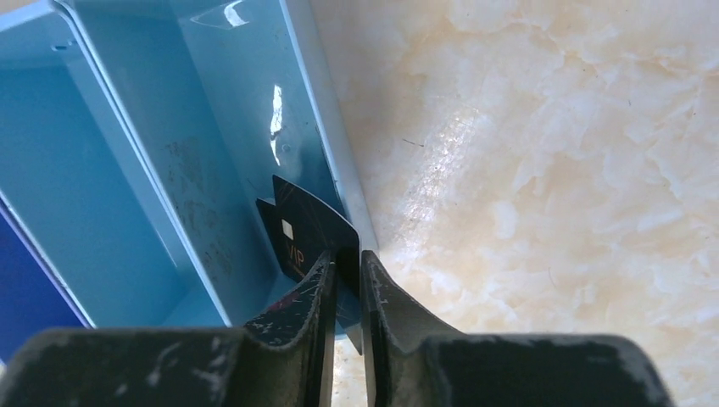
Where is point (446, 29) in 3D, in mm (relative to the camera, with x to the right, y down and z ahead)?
(44, -89, 184)

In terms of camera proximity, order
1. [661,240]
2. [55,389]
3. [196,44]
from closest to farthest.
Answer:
1. [55,389]
2. [196,44]
3. [661,240]

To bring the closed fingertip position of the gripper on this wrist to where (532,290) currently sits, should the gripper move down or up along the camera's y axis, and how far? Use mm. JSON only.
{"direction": "down", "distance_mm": 35}

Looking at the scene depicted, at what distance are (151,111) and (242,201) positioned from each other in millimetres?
78

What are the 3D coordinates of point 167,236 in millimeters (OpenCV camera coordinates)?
(-130, 20, 246)

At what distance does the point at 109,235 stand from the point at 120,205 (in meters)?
0.021

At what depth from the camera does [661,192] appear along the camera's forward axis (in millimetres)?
208

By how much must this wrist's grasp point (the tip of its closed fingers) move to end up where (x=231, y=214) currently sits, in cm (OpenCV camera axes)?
(-6.7, -1.6, 5.4)

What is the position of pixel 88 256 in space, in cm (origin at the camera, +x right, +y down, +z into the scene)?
(-14.5, 2.7, 19.4)

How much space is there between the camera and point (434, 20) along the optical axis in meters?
0.183

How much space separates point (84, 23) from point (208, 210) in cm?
8.8

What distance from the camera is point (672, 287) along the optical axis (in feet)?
0.760

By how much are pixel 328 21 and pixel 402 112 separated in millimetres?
60

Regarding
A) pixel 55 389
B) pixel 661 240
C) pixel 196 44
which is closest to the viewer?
pixel 55 389

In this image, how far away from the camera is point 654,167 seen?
20.3cm

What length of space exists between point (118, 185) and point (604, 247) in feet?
0.991

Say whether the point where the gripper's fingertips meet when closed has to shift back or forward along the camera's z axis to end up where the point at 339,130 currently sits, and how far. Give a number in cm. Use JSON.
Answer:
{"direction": "forward", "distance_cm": 4.4}

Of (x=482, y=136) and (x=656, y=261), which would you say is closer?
(x=482, y=136)

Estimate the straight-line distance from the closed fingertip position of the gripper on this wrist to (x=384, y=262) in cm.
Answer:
9.8

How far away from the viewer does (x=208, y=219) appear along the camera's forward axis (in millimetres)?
178

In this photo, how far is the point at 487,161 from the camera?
0.686 feet

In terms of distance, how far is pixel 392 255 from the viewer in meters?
0.240

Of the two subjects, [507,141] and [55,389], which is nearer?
[55,389]

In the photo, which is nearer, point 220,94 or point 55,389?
point 55,389

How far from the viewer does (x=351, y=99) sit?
20.2 cm

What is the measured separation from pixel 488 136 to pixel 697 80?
104mm

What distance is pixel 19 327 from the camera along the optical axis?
0.218 metres
